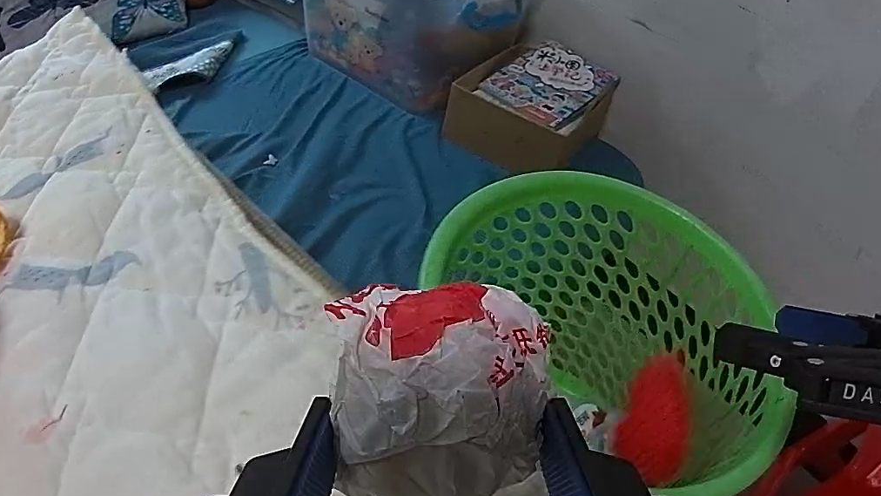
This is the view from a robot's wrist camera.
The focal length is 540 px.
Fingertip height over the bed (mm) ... 87
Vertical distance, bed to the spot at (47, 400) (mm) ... 0
